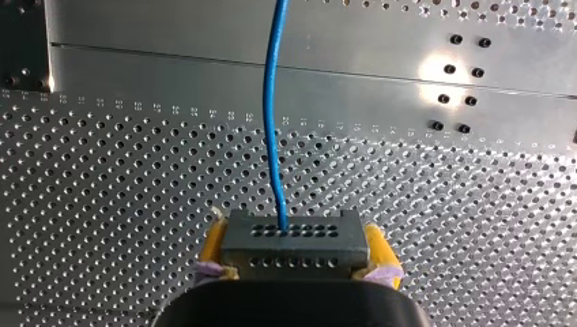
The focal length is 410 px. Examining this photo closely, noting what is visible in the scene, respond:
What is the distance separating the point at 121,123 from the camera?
448 mm

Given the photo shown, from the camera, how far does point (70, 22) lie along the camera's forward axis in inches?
16.38

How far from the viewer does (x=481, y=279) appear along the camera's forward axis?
0.513 metres

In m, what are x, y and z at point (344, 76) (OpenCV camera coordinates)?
(0.058, -0.104, 0.435)

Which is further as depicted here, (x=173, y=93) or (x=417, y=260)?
(x=417, y=260)

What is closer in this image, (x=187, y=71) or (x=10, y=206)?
(x=187, y=71)

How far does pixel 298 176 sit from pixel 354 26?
6.74 inches

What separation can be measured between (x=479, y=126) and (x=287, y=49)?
226mm

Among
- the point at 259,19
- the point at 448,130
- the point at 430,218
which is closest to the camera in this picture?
the point at 259,19

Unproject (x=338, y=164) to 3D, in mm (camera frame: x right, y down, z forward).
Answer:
(54, -12, 465)

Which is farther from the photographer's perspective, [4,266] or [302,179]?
[4,266]

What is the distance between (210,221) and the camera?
48.5 centimetres

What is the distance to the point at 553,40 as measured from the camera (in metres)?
0.425

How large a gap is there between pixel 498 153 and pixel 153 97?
15.20 inches

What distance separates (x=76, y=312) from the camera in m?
0.522

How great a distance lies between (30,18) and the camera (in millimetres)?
410

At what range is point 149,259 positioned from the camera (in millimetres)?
499

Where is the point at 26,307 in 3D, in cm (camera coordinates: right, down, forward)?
(-33.3, 16.7, 51.8)

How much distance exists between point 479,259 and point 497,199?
7.9 centimetres

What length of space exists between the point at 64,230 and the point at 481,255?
50.1 cm

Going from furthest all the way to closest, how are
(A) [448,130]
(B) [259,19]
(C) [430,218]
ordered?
(C) [430,218], (A) [448,130], (B) [259,19]

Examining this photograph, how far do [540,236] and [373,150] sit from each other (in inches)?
9.17

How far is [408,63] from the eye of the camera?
0.431 metres
